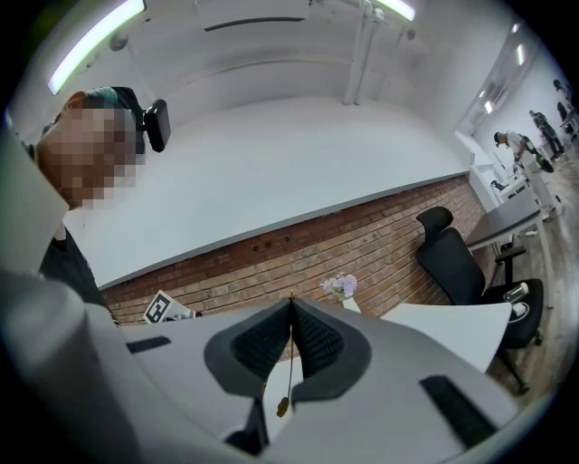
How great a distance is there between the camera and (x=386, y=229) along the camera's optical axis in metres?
0.827

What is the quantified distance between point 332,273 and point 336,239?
204 mm

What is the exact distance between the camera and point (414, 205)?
0.907 m

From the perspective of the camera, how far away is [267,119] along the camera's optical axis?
3.669 ft

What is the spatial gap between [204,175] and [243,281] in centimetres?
77.1

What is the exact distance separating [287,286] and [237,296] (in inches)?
11.14

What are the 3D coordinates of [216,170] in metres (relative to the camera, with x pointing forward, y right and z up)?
(0.847, -0.524, 0.429)

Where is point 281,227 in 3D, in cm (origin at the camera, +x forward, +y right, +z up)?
(76.6, -5.2, 2.7)

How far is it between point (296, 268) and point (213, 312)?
1.782 feet

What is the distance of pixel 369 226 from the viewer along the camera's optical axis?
0.838m

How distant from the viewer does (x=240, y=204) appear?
0.736 metres

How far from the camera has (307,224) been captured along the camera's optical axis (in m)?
0.844

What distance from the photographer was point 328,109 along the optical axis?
1.234 m

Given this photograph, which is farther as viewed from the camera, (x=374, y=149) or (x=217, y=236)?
(x=374, y=149)

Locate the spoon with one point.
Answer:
(283, 407)

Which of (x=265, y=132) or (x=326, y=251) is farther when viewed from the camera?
(x=265, y=132)

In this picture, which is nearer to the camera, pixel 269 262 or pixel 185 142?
pixel 269 262

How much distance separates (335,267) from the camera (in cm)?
74.3
